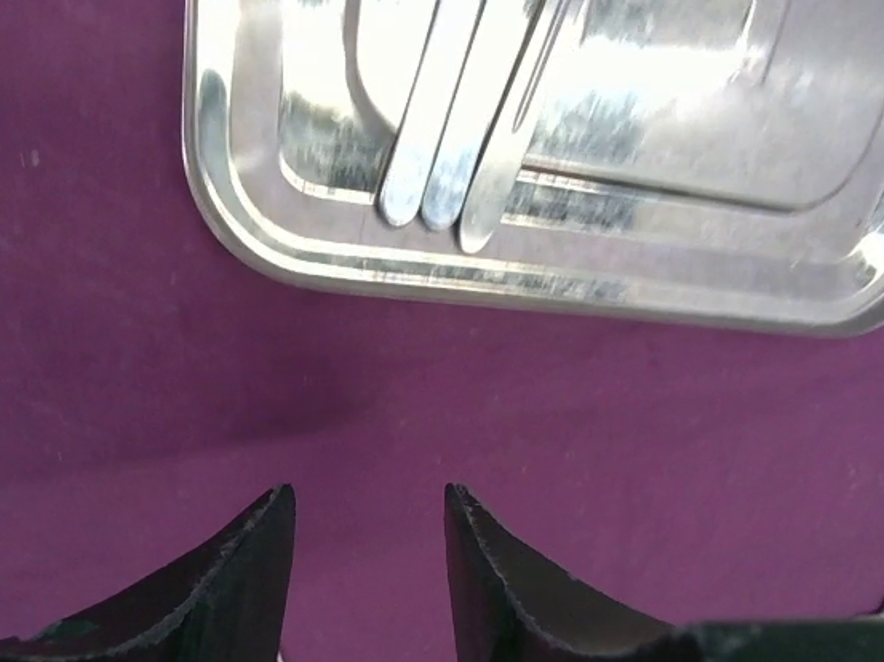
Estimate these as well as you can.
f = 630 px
L/R offset to the maroon cloth seen at (95, 376) from the tips? Answer in centimetres. A rough figure will do. Digits only. Use signs: + is left.

8

How far forward until the jaws are level with the thin silver instrument seen at (510, 136)? Answer in centimetres. A rough figure will do. Digits only.

8

Does the thin silver instrument seen at (510, 136) appear on the left or right relative to the tool tip?

right

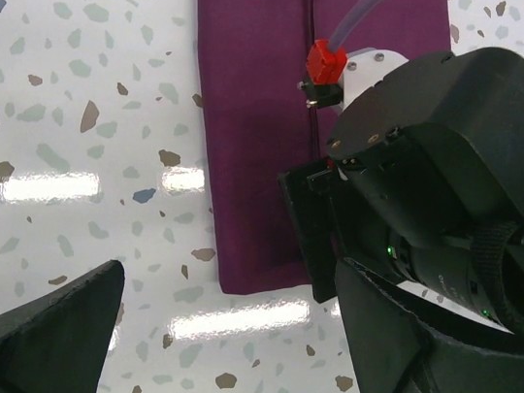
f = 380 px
How far forward until the jaws are level with the maroon cloth seen at (254, 49)? Answer in centimetres. A rough figure will do. Digits only.

24

Does the maroon cloth seen at (254, 49) appear on the left or right relative to the tool tip?

right

